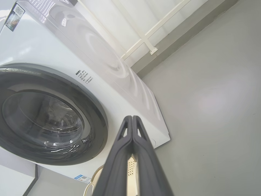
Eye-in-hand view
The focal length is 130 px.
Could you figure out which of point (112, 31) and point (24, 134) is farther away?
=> Point (112, 31)
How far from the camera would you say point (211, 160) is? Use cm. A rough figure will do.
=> 46 cm
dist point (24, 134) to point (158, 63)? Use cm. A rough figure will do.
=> 110 cm
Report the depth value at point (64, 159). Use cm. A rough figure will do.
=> 58 cm
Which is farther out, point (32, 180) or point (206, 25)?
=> Point (32, 180)
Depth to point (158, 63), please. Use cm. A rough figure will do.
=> 124 cm
